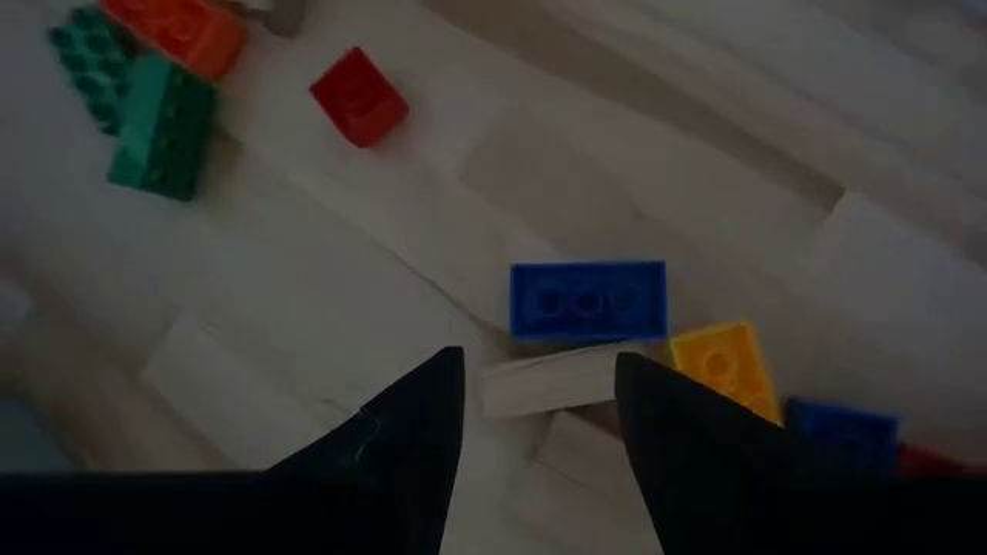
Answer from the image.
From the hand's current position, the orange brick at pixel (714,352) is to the right.
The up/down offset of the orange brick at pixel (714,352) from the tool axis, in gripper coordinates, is 0.044 m down.
